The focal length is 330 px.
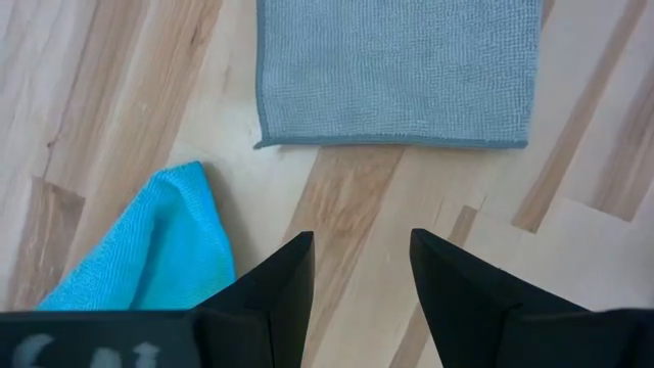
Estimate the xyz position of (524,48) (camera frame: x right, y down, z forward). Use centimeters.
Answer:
(10.8, -7.7, 18.1)

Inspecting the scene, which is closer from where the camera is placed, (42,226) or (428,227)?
(428,227)

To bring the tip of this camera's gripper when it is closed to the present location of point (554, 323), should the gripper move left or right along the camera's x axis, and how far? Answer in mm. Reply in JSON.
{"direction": "right", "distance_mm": 22}

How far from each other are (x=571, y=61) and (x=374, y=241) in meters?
0.147

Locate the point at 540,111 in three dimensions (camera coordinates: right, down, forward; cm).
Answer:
(11.7, -4.2, 18.3)

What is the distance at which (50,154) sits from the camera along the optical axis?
0.215 metres

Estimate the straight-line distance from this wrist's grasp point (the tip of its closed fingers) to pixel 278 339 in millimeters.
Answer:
51

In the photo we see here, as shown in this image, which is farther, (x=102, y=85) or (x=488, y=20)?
(x=102, y=85)

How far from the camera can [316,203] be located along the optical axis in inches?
7.83

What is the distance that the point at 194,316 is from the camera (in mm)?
35

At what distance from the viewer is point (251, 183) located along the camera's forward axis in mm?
202

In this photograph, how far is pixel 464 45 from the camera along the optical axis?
0.605ft

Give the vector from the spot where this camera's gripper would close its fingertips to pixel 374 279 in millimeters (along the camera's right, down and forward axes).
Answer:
(16, 36, 89)

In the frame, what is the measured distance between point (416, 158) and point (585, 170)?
9.3 centimetres

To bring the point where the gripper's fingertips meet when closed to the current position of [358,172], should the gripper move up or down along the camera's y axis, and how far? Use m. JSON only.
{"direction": "up", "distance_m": 0.028}

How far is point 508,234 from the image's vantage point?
189 millimetres

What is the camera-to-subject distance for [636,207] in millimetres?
181

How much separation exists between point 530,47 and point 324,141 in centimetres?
12.6

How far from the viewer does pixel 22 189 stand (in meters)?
0.218

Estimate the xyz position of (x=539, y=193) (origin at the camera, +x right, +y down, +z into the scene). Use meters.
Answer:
(0.118, 0.003, 0.186)

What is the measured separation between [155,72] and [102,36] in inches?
1.65

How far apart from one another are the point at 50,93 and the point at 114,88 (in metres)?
0.045

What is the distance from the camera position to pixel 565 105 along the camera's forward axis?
0.594 ft
